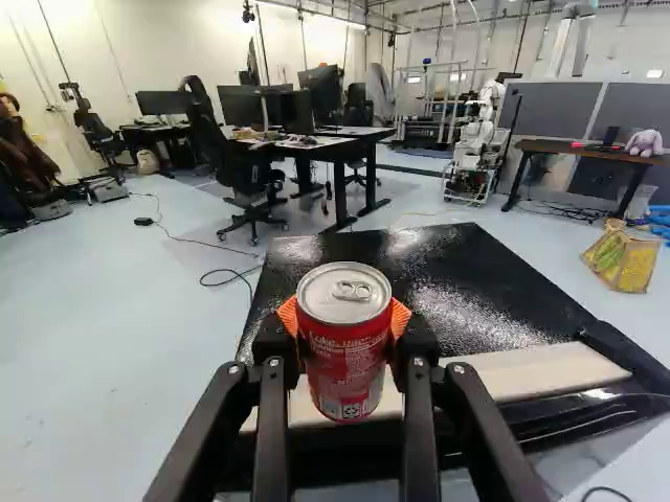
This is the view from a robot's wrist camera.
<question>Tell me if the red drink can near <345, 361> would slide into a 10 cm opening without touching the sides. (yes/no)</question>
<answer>Yes</answer>
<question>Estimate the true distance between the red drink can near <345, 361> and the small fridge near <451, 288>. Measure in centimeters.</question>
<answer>~29.9 cm</answer>
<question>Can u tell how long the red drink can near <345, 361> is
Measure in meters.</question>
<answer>~0.112 m</answer>
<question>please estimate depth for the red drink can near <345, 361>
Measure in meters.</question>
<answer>~0.142 m</answer>
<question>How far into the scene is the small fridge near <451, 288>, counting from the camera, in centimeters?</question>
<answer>~39.0 cm</answer>
